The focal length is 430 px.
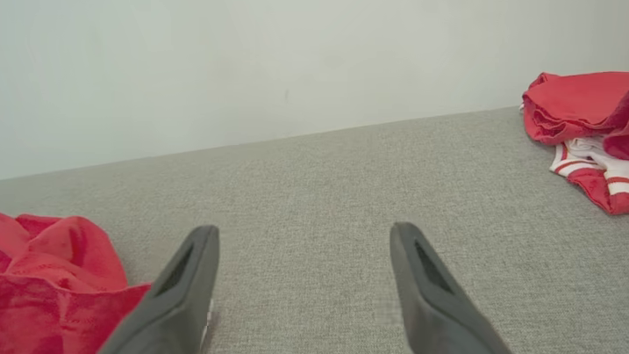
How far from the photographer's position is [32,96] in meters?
0.709

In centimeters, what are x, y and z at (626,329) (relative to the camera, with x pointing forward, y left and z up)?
(18.9, -14.8, -7.2)

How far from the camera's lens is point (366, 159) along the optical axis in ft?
1.267

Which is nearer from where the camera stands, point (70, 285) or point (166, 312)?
point (166, 312)

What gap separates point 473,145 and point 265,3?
1.244 feet

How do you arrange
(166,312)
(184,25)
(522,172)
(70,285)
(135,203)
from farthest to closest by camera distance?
(184,25) → (135,203) → (522,172) → (70,285) → (166,312)

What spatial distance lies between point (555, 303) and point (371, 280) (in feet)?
0.317

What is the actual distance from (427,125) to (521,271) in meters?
0.244

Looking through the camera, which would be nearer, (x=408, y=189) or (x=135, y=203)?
(x=408, y=189)

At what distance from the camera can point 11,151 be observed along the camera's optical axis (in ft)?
2.486

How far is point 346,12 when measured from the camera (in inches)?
23.96

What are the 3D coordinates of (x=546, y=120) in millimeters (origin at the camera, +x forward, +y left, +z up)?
(370, -201, 48)

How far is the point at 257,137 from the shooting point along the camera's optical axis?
69.8 cm

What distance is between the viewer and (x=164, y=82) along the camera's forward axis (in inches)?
26.62

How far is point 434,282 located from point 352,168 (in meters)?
0.283

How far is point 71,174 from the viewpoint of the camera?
1.659 ft

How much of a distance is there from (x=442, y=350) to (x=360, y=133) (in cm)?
39.4

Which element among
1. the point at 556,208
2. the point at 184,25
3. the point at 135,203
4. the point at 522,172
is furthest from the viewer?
the point at 184,25

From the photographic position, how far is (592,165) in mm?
296

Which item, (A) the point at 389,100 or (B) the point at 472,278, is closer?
(B) the point at 472,278

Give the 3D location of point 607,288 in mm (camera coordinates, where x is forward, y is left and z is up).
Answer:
(210, -152, -57)

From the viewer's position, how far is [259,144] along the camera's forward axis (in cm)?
48.0

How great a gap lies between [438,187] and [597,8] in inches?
17.40
